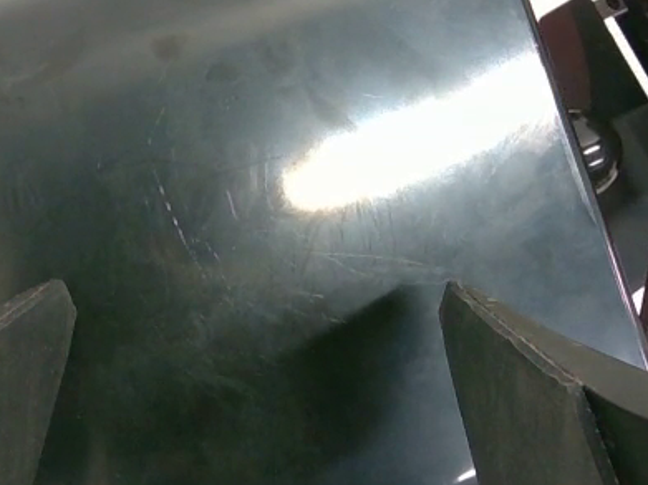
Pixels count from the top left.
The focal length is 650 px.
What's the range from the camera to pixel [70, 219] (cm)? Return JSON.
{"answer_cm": 14.9}
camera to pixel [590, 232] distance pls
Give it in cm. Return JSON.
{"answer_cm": 17.6}
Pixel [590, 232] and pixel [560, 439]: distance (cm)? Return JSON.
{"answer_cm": 9.6}
